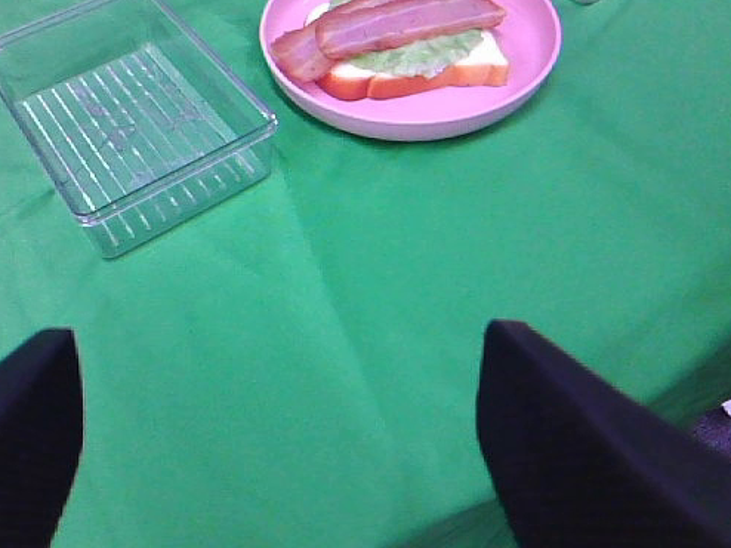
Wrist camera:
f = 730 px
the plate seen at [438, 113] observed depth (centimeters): 50
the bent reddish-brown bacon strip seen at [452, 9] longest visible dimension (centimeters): 13
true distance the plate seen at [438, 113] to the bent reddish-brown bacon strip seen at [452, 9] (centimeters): 8
